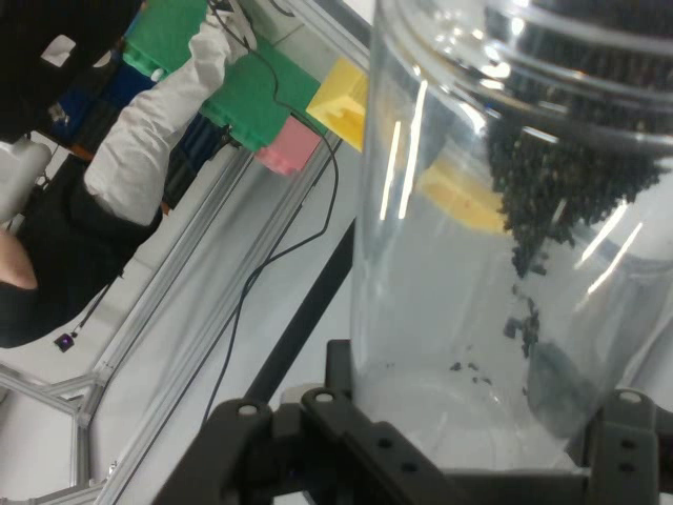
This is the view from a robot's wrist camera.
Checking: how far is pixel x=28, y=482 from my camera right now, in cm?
325.2 centimetres
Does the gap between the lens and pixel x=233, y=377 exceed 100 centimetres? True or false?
true
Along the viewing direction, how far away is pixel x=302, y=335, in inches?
21.5 inches
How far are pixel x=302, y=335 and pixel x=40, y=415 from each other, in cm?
355.1 centimetres
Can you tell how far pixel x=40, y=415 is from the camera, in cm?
358.9 centimetres
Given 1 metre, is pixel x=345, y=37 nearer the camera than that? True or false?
true
